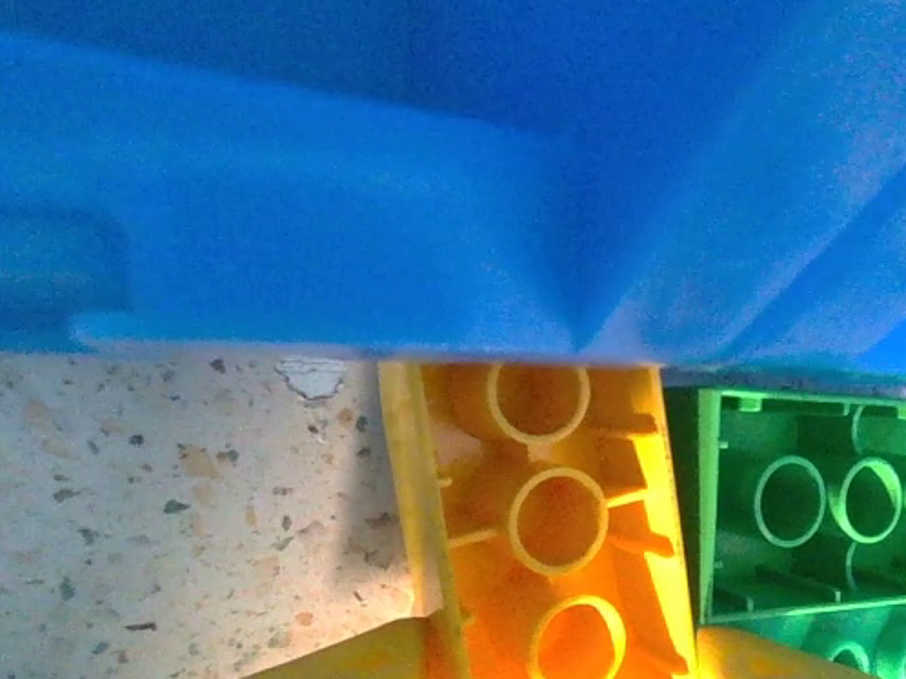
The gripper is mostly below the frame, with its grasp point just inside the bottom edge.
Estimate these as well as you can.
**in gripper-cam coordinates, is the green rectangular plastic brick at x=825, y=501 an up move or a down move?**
Up.

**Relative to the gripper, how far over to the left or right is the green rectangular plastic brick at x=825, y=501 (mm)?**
39 mm to the right.

